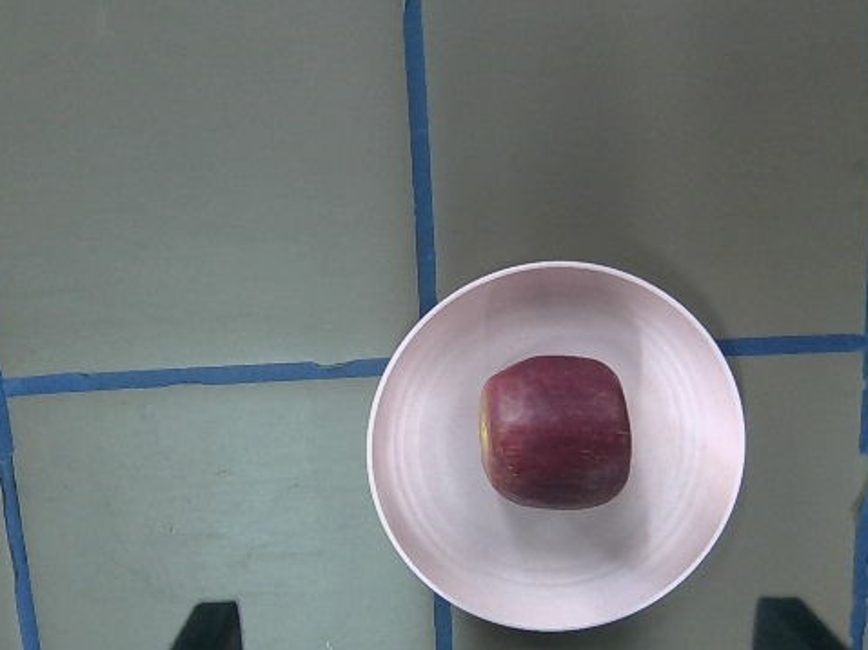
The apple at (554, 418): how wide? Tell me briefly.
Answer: Roughly 0.069 m.
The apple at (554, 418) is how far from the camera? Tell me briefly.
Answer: Estimated at 0.386 m.
